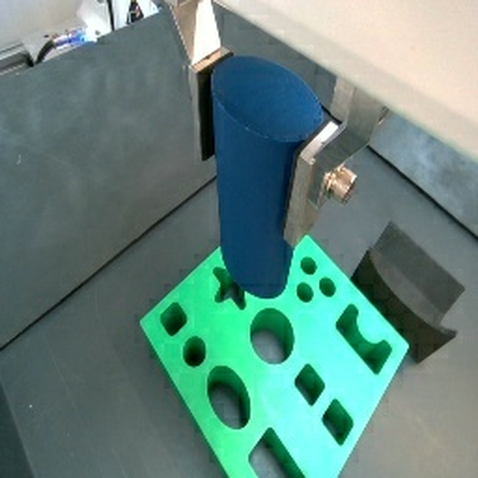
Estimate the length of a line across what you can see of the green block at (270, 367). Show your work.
Real span ≈ 22.8 cm
Endpoints: (202, 430), (357, 289)
Apparent span = √((357 − 202)² + (430 − 289)²) = 210 px
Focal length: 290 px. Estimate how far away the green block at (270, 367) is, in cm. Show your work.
Depth = focal length × real span / apparent span = 290 × 22.8 / 210 = 31.5 cm
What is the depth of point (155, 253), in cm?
44.3
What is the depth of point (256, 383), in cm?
31.8
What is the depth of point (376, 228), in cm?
49.1
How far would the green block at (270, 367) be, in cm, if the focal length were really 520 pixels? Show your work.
Depth = focal length × real span / apparent span = 520 × 22.8 / 210 = 56.5 cm
